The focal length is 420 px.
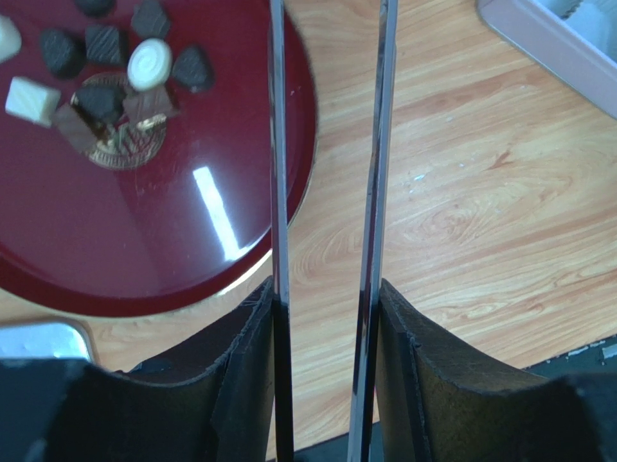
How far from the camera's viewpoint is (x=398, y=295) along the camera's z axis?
12.3 centimetres

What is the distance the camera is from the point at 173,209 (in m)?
0.340

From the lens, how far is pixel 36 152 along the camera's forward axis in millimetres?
325

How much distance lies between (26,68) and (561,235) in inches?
18.03

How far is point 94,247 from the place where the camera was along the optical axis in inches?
13.44

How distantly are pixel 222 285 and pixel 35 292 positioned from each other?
14.2 centimetres

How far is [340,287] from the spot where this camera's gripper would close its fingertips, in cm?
21.9

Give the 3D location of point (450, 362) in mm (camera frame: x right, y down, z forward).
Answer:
(27, 25, 76)

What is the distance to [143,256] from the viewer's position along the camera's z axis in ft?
1.133

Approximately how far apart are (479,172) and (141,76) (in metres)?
0.279

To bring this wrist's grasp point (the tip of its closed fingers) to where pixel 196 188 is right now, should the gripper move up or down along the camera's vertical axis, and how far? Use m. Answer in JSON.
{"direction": "up", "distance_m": 0.054}

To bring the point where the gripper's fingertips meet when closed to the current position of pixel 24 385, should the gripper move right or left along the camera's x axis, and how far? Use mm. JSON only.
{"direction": "left", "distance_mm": 29}

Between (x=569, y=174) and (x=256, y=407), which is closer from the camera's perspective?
(x=256, y=407)

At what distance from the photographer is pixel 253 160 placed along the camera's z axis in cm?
33.6

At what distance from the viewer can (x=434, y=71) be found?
335mm

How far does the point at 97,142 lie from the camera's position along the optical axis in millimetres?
322

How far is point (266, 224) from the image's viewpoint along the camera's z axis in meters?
0.346

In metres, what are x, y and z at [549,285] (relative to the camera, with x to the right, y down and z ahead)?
(0.227, 0.051, 0.379)

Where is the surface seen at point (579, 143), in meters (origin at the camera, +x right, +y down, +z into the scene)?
(0.240, -0.078, 0.355)

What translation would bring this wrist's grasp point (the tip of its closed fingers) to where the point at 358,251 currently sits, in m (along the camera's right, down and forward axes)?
(0.037, -0.002, 0.211)

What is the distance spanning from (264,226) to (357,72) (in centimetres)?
14.4

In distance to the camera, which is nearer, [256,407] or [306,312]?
[256,407]

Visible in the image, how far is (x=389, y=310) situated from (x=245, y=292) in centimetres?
26.3

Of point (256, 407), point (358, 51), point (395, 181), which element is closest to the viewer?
point (256, 407)

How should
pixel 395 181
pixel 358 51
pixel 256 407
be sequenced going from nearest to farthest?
pixel 256 407 → pixel 358 51 → pixel 395 181

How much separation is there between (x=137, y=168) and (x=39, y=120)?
2.83 inches

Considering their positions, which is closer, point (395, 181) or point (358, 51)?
point (358, 51)
